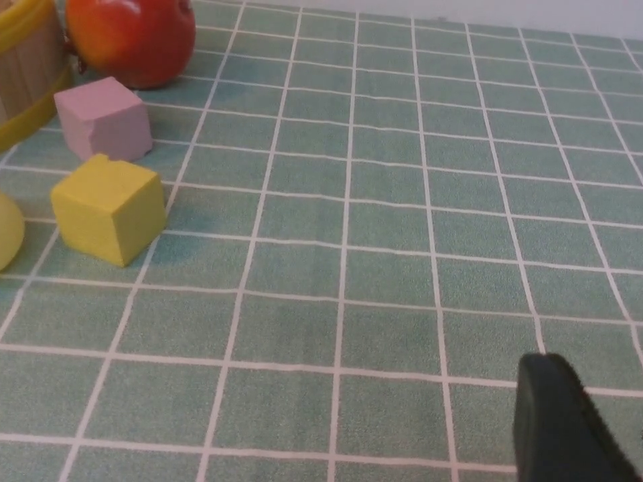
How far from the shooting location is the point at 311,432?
24.3 cm

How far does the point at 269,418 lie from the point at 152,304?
8.2 centimetres

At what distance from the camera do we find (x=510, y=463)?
9.23 inches

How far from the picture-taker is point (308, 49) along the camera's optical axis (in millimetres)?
483

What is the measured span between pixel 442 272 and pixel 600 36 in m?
0.355

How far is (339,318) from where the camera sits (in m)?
0.286

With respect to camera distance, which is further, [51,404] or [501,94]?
[501,94]

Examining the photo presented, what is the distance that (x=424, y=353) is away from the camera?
10.74 inches

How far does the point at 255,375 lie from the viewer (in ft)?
0.857

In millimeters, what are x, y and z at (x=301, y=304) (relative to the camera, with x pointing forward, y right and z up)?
(291, -9, -31)

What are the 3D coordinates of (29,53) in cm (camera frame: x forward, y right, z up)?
(36.3, -16.5, 10.6)

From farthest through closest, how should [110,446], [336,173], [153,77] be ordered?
[153,77]
[336,173]
[110,446]

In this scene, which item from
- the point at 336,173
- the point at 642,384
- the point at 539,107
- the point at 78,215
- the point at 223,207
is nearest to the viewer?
the point at 642,384

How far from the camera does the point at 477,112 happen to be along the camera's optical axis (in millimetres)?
432

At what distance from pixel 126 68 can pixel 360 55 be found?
180 millimetres

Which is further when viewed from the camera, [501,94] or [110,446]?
[501,94]

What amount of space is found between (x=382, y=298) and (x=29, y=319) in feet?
0.523

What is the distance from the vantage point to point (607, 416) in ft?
0.825

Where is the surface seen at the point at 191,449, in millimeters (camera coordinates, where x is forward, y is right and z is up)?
(236, -49, -80)

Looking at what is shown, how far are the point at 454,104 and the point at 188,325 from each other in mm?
260

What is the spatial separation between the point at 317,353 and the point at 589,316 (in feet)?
0.449

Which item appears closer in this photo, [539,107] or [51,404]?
[51,404]

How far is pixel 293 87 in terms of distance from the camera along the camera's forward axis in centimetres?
44.0
